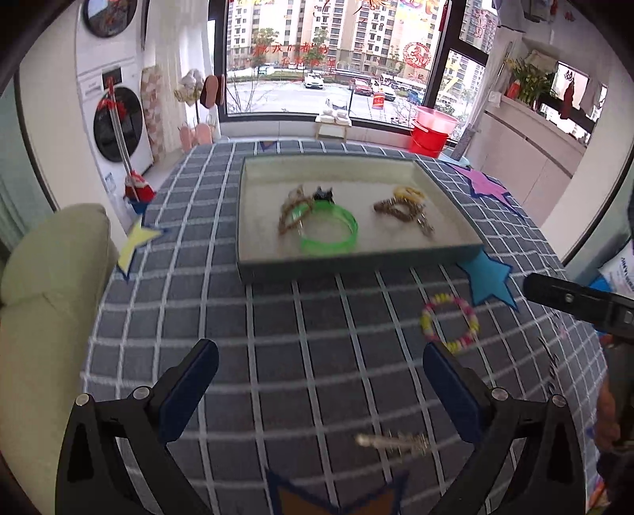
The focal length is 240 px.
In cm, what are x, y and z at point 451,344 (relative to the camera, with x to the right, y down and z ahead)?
(12.6, 7.0, 20.1)

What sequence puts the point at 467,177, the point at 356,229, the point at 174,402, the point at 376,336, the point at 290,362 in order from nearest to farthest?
the point at 174,402 → the point at 290,362 → the point at 376,336 → the point at 356,229 → the point at 467,177

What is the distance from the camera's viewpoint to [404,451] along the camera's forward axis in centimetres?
14.0

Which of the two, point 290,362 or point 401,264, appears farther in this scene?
point 401,264

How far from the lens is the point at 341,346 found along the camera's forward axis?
19.4 centimetres

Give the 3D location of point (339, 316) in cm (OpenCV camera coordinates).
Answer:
(1.7, 4.0, 21.2)

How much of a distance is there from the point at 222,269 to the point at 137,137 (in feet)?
5.481

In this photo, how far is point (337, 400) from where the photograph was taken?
0.165 meters

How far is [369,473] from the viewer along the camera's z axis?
5.08 inches

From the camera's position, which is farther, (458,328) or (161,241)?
(161,241)

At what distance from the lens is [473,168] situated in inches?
68.80

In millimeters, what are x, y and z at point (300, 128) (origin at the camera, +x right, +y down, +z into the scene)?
(-159, -1169, 1769)

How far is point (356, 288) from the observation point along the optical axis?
0.233m

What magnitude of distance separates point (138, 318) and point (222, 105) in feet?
6.697

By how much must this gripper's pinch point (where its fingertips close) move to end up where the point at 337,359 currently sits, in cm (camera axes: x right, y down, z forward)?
(1.5, 3.6, 5.6)

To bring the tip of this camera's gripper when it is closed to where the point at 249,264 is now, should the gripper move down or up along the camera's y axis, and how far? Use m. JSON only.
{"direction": "up", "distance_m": 0.040}

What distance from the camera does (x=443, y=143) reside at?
62.89 inches

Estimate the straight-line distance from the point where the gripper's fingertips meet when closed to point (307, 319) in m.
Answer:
0.077

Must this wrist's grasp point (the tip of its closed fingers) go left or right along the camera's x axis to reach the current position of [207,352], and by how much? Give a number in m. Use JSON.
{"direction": "left", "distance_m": 0.048}

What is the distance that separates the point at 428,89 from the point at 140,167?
91.34 inches

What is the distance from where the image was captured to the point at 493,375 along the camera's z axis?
0.596 feet

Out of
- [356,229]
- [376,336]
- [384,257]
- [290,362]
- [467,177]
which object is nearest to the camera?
[290,362]

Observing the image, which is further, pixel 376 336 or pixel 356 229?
pixel 356 229

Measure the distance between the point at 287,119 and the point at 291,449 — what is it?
2092mm

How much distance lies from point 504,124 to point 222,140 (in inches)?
90.06

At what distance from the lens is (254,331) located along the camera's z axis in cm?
19.4

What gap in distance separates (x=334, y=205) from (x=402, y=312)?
0.146m
